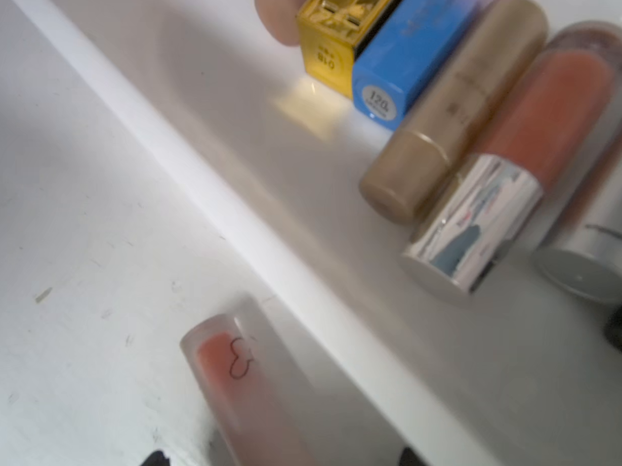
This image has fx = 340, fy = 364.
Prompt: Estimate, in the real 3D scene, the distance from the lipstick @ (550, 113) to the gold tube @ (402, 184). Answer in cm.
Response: approx 4.0 cm

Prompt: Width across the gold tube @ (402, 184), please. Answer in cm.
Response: That'd be about 1.9 cm.

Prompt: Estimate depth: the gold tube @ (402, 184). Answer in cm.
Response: The gold tube @ (402, 184) sits about 9.7 cm away.

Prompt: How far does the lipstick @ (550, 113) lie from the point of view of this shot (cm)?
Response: It's roughly 8.9 cm from the lens.

